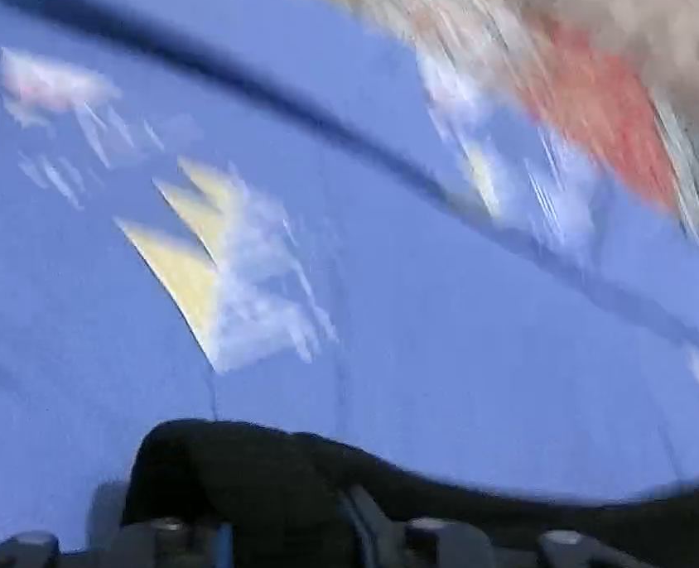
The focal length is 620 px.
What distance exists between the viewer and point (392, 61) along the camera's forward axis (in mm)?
527

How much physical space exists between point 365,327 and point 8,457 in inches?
7.11

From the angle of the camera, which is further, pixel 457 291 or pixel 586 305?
pixel 586 305

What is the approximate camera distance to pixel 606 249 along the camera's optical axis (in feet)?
1.799

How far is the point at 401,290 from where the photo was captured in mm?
342

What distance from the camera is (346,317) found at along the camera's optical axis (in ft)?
0.959

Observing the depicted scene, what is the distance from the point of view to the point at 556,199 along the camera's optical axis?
0.552m

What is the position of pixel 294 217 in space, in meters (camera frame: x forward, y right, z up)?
(0.338, -0.030, 0.037)

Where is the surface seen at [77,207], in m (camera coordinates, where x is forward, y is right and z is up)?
(0.249, -0.117, 0.036)

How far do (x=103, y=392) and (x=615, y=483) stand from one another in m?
0.275

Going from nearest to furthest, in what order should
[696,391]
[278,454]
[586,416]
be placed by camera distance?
[278,454] → [586,416] → [696,391]

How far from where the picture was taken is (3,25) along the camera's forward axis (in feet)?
1.218

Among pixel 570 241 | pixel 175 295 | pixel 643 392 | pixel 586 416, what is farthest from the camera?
pixel 570 241

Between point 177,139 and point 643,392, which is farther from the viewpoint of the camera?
point 643,392

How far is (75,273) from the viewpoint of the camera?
218 mm

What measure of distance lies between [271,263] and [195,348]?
0.080 m

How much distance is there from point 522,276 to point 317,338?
0.772 feet

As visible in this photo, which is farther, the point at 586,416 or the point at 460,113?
the point at 460,113

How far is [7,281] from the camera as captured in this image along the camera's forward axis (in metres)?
0.197

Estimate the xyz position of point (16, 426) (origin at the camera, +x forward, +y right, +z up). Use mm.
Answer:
(158, -98, -40)

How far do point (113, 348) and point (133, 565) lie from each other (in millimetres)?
132

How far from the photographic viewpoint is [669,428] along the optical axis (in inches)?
15.54

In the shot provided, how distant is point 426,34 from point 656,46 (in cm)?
102.5
